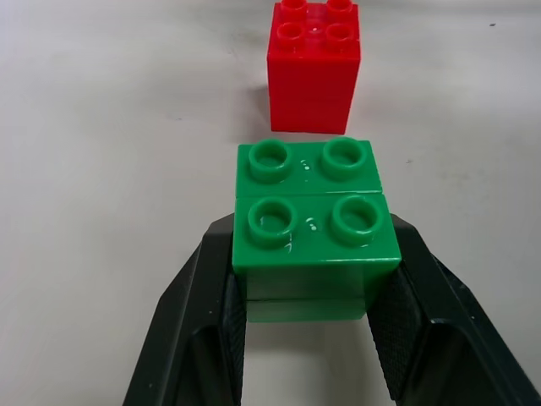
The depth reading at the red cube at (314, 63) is 11 cm.
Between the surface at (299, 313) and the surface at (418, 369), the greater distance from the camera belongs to the surface at (299, 313).
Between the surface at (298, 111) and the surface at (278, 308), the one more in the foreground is the surface at (278, 308).
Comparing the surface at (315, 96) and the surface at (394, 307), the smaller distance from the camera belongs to the surface at (394, 307).
